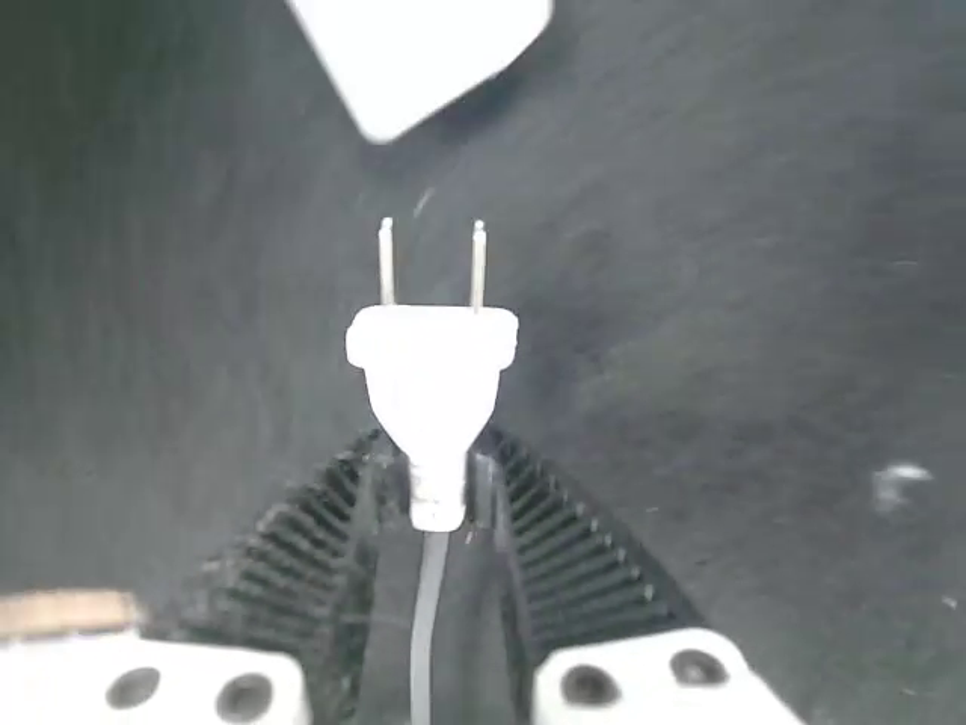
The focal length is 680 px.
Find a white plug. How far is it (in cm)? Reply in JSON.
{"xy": [433, 361], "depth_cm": 10.4}
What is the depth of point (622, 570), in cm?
8.6
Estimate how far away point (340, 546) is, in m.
0.091
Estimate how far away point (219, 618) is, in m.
0.077
